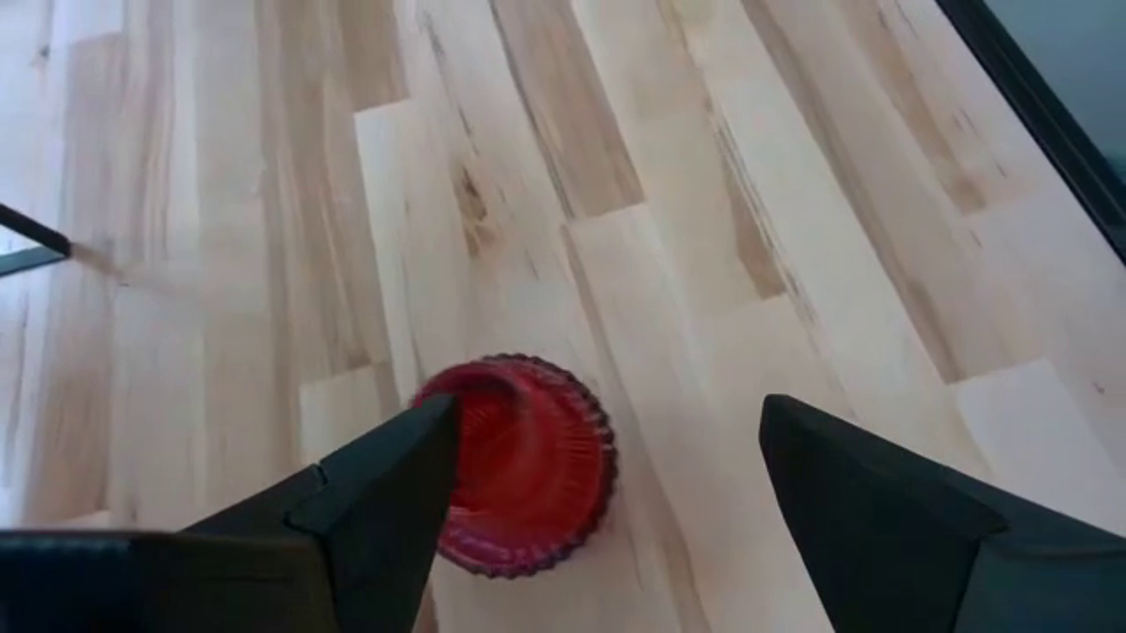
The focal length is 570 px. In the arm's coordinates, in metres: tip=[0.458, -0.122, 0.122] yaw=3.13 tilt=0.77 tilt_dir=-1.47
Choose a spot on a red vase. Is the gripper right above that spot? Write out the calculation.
Red vase: pixel (546, 433)
Spot straight below the gripper: (628, 498)
Offset right in the image ≈ -0.019 m
Offset up in the image ≈ 0.006 m
Image right, in the arm's axes = (cos(yaw), sin(yaw)) = (cos(3.13), sin(3.13)) = (-1.000, 0.012)
Image up, in the arm's axes = (-sin(yaw), cos(yaw)) = (-0.012, -1.000)
Move = offset right · image right + offset up · image up = -0.019 · (-1.000, 0.012) + 0.006 · (-0.012, -1.000) = (0.019, -0.006) m
Target = tip + move = (0.458, -0.122) + (0.019, -0.006) = (0.477, -0.128) m
Length of the move = √(0.019² + (-0.006)²) = 0.01992 m
Lined up (within 0.02 m)? 0.01992 < 0.02, so yes
